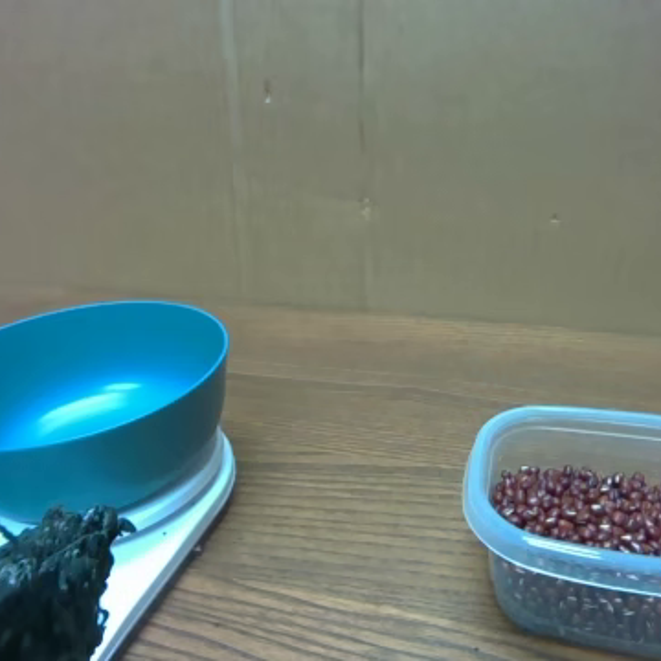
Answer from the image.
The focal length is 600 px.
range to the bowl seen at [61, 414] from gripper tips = 0.38 metres.
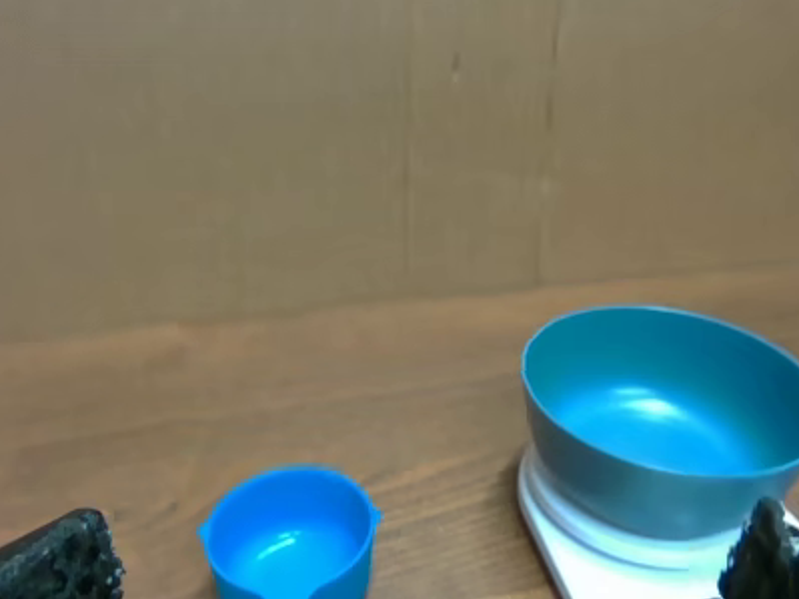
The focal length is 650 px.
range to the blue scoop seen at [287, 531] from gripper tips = 0.31 metres.
